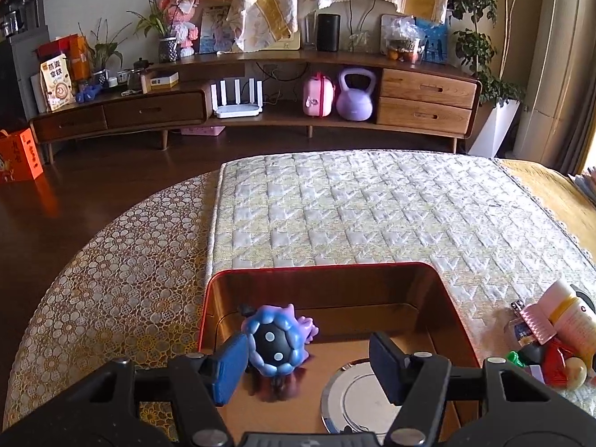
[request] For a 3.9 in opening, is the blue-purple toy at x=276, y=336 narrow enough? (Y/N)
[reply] Y.
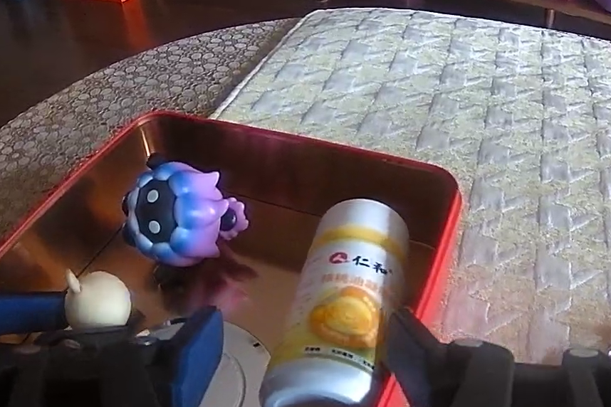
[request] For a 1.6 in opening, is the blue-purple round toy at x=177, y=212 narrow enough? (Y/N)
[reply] N.
